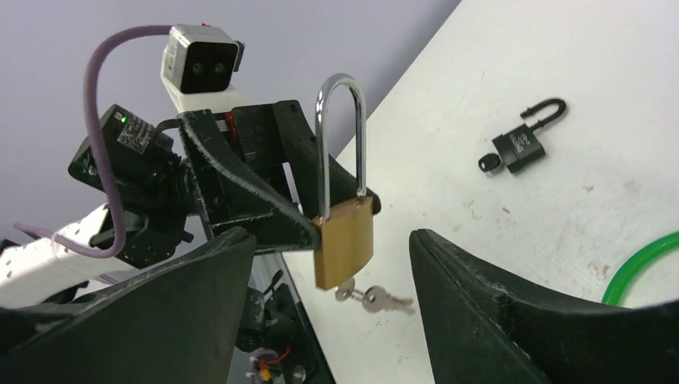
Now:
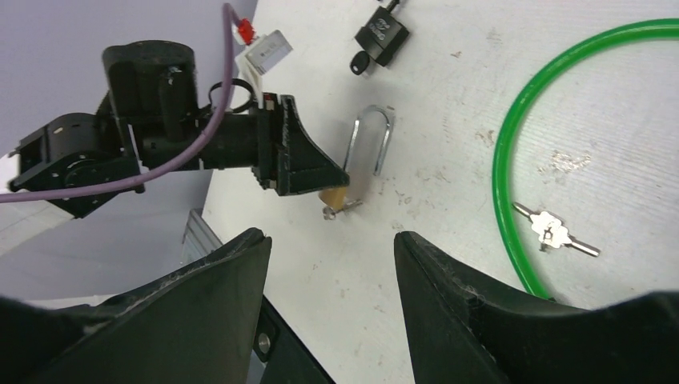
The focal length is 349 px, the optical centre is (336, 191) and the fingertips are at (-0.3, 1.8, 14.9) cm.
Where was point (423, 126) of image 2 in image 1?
[536, 237]
